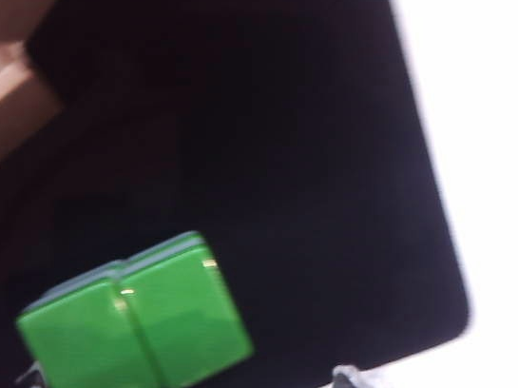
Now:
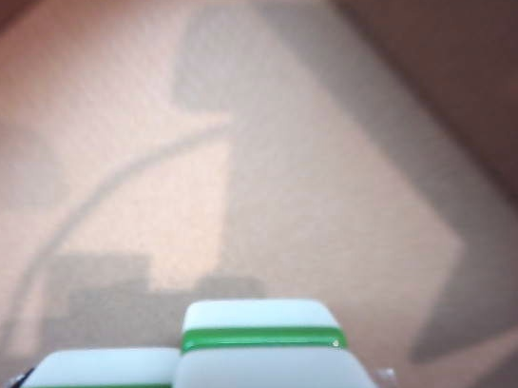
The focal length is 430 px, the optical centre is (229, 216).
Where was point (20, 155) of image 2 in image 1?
out of view
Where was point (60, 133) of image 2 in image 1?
out of view
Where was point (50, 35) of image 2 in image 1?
out of view
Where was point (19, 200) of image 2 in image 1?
out of view
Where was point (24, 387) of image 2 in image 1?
on the gripper
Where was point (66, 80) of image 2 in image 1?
out of view
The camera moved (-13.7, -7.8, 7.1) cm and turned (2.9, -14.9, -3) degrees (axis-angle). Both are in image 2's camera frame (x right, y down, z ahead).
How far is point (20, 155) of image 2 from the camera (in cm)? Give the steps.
Same point in image 1: out of view, so can't triangulate
Estimated depth ≈ 12.6 cm
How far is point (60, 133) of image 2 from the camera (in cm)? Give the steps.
Same point in image 1: out of view, so can't triangulate
Estimated depth ≈ 12.5 cm
